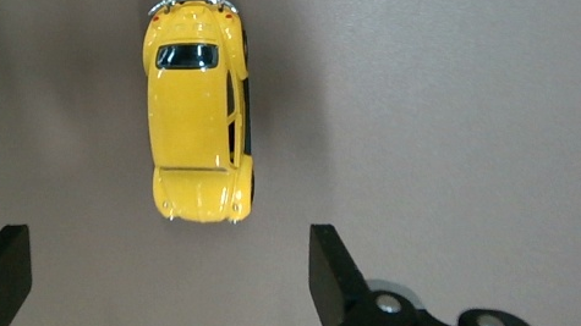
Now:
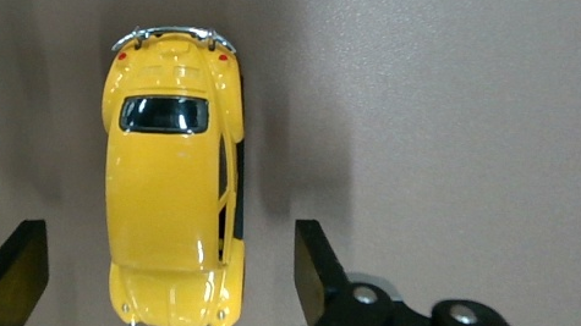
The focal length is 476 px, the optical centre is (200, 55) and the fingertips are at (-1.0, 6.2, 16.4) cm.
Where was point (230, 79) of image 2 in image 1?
[234, 31]
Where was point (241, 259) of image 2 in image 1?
[250, 169]
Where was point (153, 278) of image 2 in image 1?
[185, 182]
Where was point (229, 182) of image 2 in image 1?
[236, 105]
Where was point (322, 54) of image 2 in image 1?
[304, 11]
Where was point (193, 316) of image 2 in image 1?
[215, 210]
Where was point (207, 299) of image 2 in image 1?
[224, 196]
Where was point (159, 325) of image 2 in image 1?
[191, 218]
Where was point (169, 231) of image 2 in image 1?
[194, 142]
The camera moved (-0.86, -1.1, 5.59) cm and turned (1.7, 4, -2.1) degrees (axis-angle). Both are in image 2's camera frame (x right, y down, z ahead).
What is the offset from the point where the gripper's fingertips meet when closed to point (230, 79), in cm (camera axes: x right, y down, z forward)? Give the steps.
Same point in image 1: (234, 31)
Lens distortion: small
With the camera's turn undone = (234, 31) rotated by (-1.7, -4, 2.1) degrees = (201, 46)
Parallax in y = 46 - 79 = -33 px
Pixels from centre = 46 - 55 = -9 px
Depth = (focal length · move down - pixels from centre · move ahead) / parallax = (476 · (-1.1) - (-9) · 5.59) / (-33) = (-523.6 - (-50.31)) / (-33) = -473.29 / (-33) = 14.3 cm
Right of the camera = (x - centre x) · depth / focal length = (230 - 200) · 14.3 / 476 = 0.9 cm
Down from the camera = (y - centre y) · depth / focal length = (79 - 55) · 14.3 / 476 = 0.7 cm
Offset = (right, down, depth) - fingertips = (0.9, 0.7, 14.3) - (-1.0, 6.2, 16.4) = (1.9, -5.5, -2.1) cm
Between the fingers? no
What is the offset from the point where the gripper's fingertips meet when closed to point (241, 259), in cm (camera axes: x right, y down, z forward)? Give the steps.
Same point in image 1: (250, 169)
Lens distortion: small
With the camera's turn undone = (250, 169) rotated by (-1.7, -4, 2.1) degrees = (212, 185)
Parallax in y = 185 - 259 = -74 px
Pixels from centre = 185 - 55 = 130 px
Depth = (focal length · move down - pixels from centre · move ahead) / parallax = (476 · (-1.1) - 130 · 5.59) / (-74) = (-523.6 - 726.7) / (-74) = -1250.3 / (-74) = 16.9 cm
Right of the camera = (x - centre x) · depth / focal length = (241 - 200) · 16.9 / 476 = 1.5 cm
Down from the camera = (y - centre y) · depth / focal length = (259 - 55) · 16.9 / 476 = 7.2 cm
Offset = (right, down, depth) - fingertips = (1.5, 7.2, 16.9) - (-1.0, 6.2, 16.4) = (2.5, 1.0, 0.5) cm
Between the fingers? maybe
